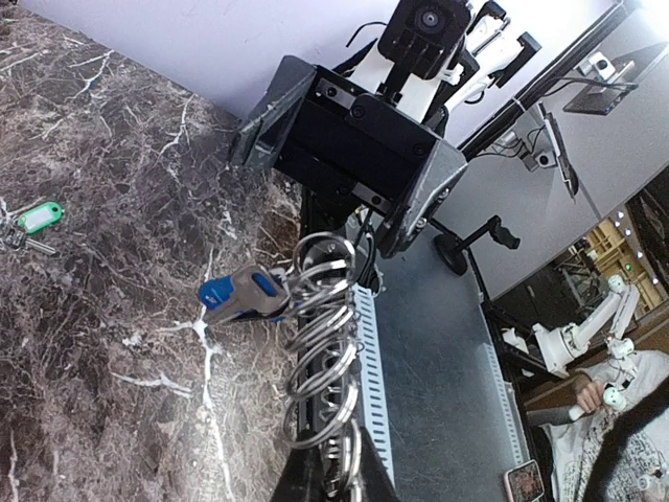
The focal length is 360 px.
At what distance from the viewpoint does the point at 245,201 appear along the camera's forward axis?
1.549ft

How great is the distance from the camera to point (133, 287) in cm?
29.7

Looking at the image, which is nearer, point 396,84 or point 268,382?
point 396,84

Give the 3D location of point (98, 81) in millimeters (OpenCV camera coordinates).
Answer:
(-333, -252, 412)

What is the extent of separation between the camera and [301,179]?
0.705ft

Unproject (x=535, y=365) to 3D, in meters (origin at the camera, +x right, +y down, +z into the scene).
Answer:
(0.529, 0.284, 0.770)

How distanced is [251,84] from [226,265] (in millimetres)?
410

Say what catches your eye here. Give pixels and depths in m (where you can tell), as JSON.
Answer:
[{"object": "green key", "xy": [37, 217], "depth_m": 0.257}, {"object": "blue key", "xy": [241, 293]}]

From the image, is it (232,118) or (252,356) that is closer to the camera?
(252,356)

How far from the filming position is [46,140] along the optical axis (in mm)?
305

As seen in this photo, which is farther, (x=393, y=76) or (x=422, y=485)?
(x=422, y=485)

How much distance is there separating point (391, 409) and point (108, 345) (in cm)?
32.6

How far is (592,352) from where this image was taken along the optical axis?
0.807 metres

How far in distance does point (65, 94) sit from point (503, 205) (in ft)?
3.916

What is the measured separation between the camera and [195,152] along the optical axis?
18.31 inches

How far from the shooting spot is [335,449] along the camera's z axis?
2.79 inches

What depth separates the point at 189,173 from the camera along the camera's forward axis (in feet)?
1.421

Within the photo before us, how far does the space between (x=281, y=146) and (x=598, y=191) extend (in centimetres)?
136.2
